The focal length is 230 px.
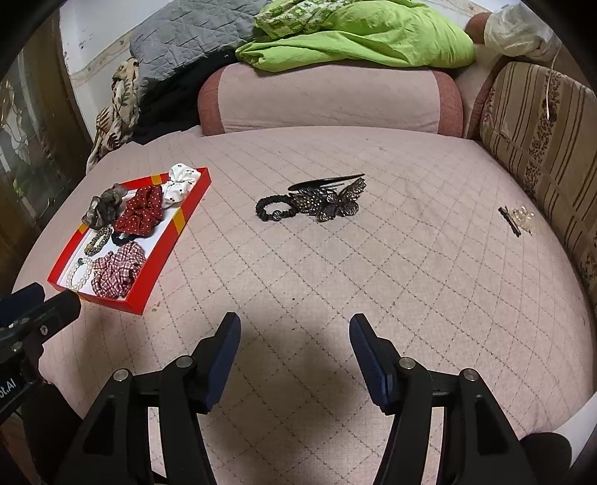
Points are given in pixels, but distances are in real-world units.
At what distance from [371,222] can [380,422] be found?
224mm

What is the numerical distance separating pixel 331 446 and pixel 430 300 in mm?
161

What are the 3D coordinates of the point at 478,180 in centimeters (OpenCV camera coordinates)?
(35.9, -15.1, 32.3)

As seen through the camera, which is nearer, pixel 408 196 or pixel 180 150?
pixel 408 196

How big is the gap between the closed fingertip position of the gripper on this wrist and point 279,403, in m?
0.083

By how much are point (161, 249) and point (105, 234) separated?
184 millimetres

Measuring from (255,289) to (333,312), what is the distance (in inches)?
3.19

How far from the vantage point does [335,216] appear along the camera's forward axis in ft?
0.950

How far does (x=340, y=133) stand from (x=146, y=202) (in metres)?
0.428

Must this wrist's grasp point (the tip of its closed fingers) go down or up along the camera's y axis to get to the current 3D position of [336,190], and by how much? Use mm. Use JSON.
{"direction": "up", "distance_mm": 119}

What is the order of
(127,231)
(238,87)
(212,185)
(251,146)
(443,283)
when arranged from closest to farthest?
(443,283)
(127,231)
(212,185)
(251,146)
(238,87)

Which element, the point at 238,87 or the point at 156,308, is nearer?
the point at 156,308

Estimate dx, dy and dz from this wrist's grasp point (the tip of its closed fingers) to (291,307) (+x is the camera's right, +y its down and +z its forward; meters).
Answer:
(-0.004, 0.010, 0.083)

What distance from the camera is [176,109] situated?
1.886 ft

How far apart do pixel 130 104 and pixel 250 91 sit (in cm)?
52.2

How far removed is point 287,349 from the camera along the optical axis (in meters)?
0.184

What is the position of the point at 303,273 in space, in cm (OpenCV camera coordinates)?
(0.9, 1.6, 23.6)

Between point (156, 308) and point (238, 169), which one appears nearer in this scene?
point (156, 308)

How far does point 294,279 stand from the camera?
9.16 inches

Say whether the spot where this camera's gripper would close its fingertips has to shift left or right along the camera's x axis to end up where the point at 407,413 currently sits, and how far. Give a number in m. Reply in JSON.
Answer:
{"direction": "right", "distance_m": 0.032}

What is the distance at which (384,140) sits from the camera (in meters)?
0.432

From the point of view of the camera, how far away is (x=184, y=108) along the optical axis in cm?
58.0

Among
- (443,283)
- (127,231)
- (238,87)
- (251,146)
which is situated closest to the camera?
(443,283)

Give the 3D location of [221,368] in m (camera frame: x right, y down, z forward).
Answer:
(-0.029, 0.044, 0.081)

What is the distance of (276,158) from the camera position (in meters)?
0.403

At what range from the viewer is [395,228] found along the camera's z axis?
0.872ft

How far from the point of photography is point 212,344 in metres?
0.088
